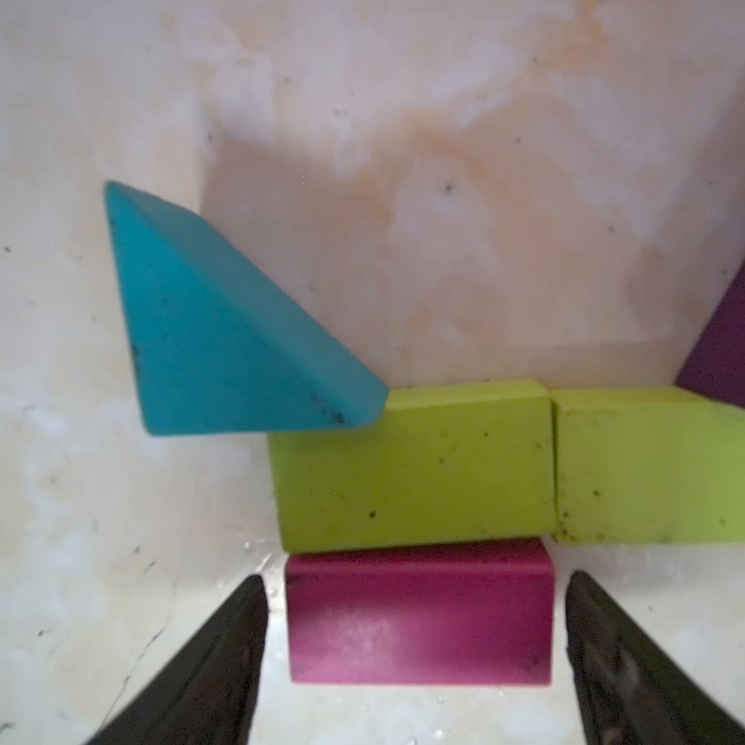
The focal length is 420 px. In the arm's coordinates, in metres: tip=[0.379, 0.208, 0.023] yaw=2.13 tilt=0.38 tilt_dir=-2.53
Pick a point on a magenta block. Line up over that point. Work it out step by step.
Magenta block: at (418, 613)
Going straight down, the gripper lands at: (414, 604)
Error right in the image ≈ 0.001 m
Error up in the image ≈ 0.000 m
Image right, in the arm's axes = (cos(yaw), sin(yaw)) = (cos(2.13), sin(2.13)) = (-0.531, 0.848)
Image up, in the arm's axes = (-sin(yaw), cos(yaw)) = (-0.848, -0.531)
Move = error right * image right + error up * image up = 0.001 * (-0.531, 0.848) + 0.000 * (-0.848, -0.531) = (-0.001, 0.001) m
Target = tip + move = (0.379, 0.208) + (-0.001, 0.001) = (0.378, 0.209) m
Length of the move = sqrt((-0.001)^2 + 0.001^2) = 0.001 m
Lined up already (within 0.02 m)? 0.001 < 0.02, so yes
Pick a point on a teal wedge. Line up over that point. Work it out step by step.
Teal wedge: at (212, 336)
Going straight down, the gripper lands at: (414, 604)
Error right in the image ≈ -0.034 m
Error up in the image ≈ 0.058 m
Image right, in the arm's axes = (cos(yaw), sin(yaw)) = (cos(2.13), sin(2.13)) = (-0.531, 0.848)
Image up, in the arm's axes = (-sin(yaw), cos(yaw)) = (-0.848, -0.531)
Move = error right * image right + error up * image up = -0.034 * (-0.531, 0.848) + 0.058 * (-0.848, -0.531) = (-0.031, -0.060) m
Target = tip + move = (0.379, 0.208) + (-0.031, -0.060) = (0.348, 0.148) m
Length of the move = sqrt((-0.031)^2 + (-0.060)^2) = 0.068 m
Lined up already (within 0.02 m)? 0.068 >= 0.02, so no
